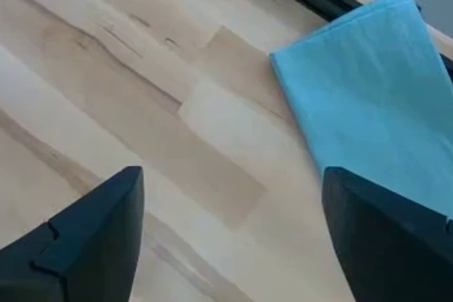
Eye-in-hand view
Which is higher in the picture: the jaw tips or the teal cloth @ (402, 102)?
The teal cloth @ (402, 102)
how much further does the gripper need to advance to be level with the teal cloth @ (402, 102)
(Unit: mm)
213 millimeters
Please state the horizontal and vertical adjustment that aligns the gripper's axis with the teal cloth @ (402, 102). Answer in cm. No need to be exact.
Right by 14 centimeters, then down by 5 centimeters
